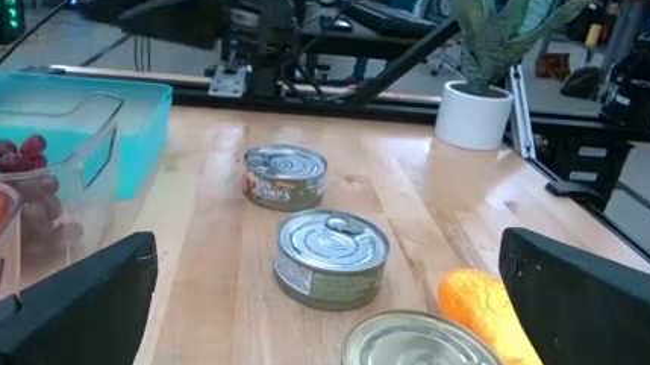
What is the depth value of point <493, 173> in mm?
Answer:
645 millimetres
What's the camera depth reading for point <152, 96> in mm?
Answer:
567 millimetres
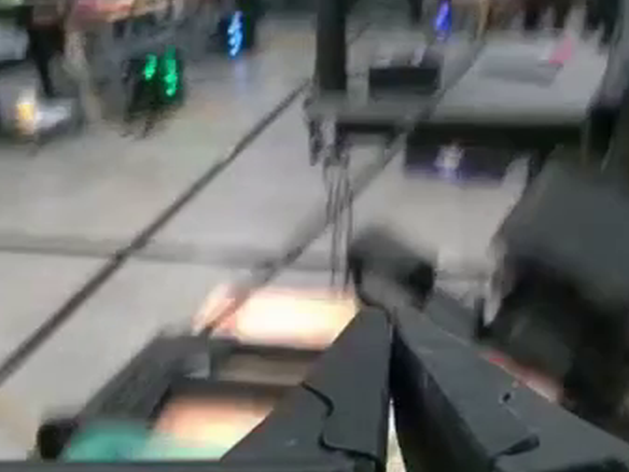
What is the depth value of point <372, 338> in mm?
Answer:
91 millimetres
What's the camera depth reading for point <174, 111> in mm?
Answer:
3847 millimetres
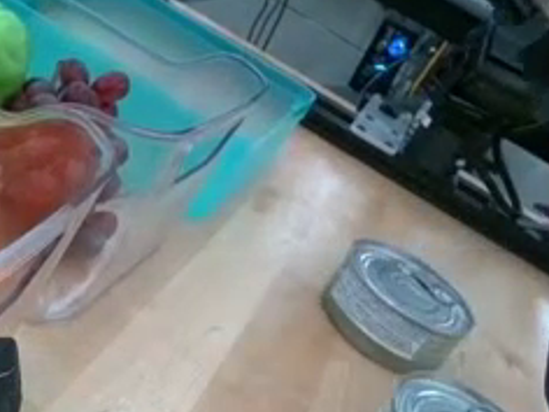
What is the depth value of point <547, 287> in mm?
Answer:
706 millimetres
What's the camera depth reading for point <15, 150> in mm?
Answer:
279 millimetres
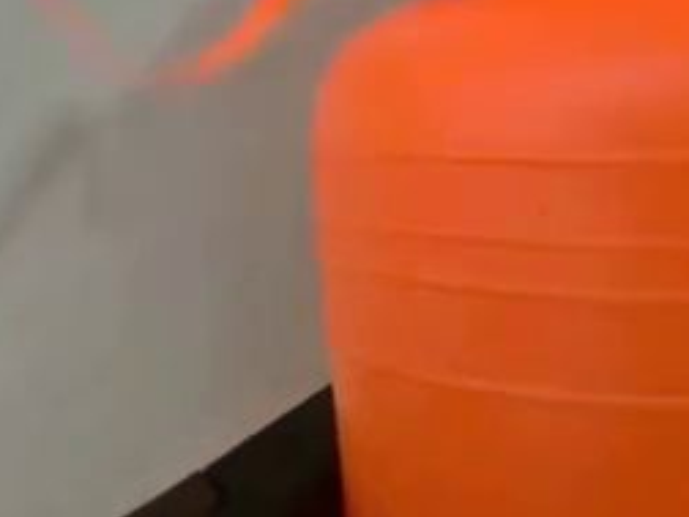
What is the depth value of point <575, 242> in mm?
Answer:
62 millimetres
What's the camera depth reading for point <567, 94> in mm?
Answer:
61 millimetres
